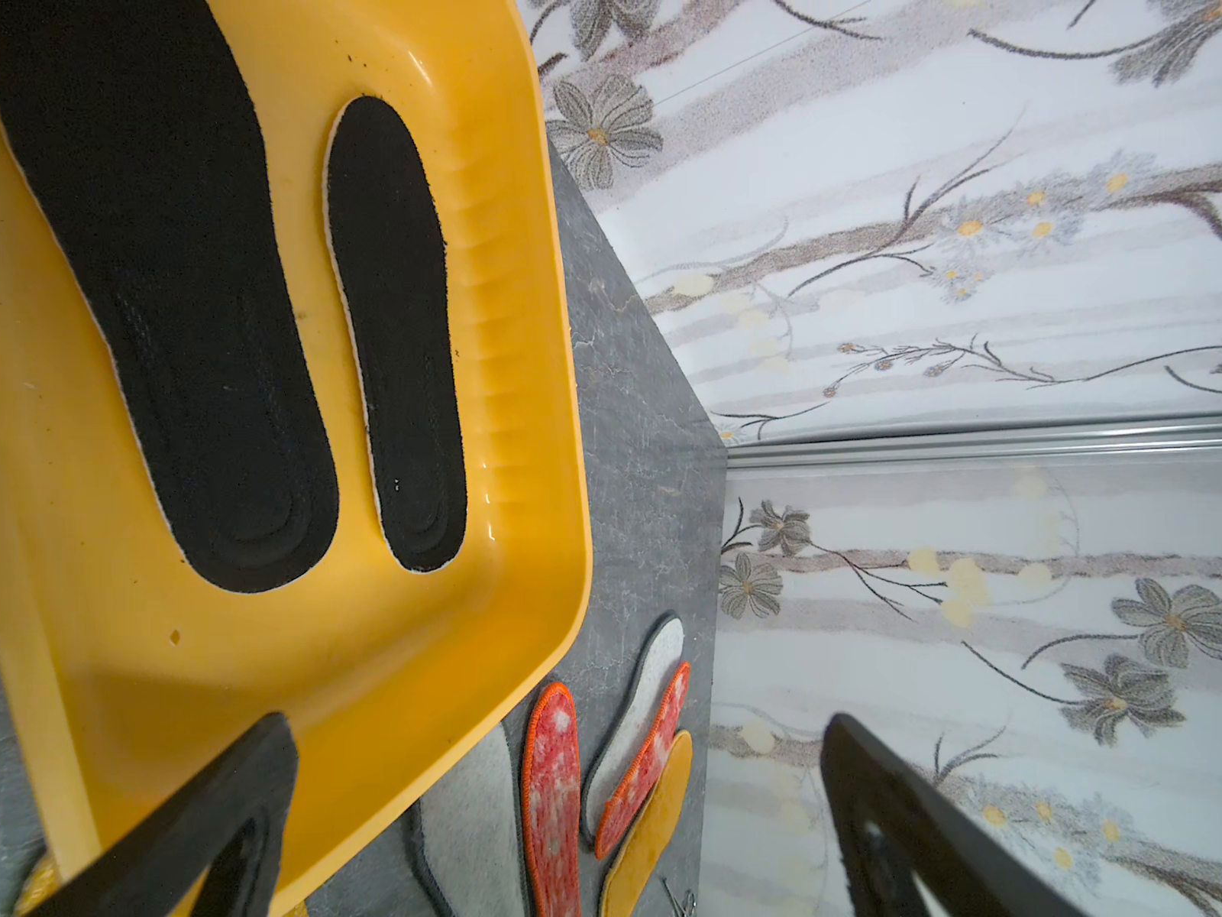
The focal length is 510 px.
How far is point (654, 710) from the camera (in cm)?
55.5
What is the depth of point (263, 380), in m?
0.212
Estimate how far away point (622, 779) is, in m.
0.481
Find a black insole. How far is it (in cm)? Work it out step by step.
Location: (125, 106)
Edge pixels: (91, 311), (273, 235)
Apparent size = √((273 − 91)² + (311 − 235)²) = 197 px
Real size ≈ 7.2 cm
Depth = focal length × real size ÷ apparent size = 510 × 7.2 ÷ 197 = 18.6 cm
